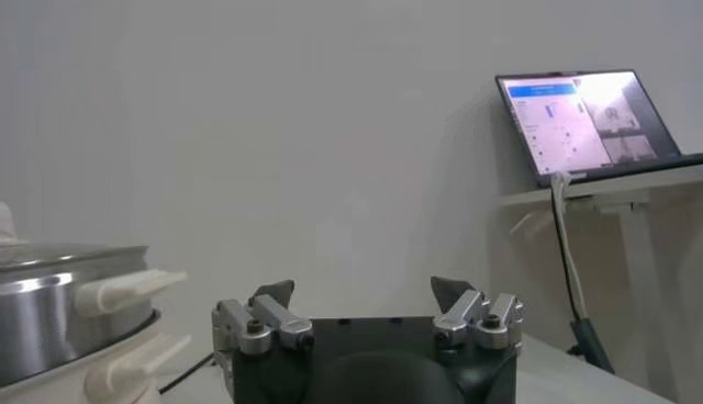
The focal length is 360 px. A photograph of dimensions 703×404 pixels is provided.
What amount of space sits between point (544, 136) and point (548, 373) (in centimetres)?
43.3

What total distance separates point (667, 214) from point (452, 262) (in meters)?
0.338

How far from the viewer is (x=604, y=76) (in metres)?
0.751

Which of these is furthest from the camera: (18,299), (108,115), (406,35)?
(406,35)

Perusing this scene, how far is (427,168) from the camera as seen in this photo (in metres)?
0.710

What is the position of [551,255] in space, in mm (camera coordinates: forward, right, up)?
(750, 413, -98)

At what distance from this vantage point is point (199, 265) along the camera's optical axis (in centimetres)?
62.8

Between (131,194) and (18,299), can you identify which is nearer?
(18,299)

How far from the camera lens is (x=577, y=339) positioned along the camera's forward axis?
1.591 feet

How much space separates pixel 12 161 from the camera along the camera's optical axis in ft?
1.913

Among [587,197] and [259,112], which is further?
[259,112]

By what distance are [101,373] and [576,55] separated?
0.967 metres

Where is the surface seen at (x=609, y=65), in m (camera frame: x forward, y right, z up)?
(0.798, 0.569, 0.319)

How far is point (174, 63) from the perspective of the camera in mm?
627

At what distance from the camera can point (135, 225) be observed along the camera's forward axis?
61.3 centimetres

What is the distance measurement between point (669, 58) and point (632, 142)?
1.031 ft

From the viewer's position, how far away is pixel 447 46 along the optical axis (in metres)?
0.730

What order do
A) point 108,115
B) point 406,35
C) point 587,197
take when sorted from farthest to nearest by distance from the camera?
point 406,35
point 108,115
point 587,197

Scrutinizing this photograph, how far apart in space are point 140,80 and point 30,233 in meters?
0.308

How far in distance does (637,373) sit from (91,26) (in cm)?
118.8

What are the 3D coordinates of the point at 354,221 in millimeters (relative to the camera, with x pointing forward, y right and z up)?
(679, 1, -24)

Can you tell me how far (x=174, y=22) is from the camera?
629mm

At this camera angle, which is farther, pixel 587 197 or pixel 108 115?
pixel 108 115
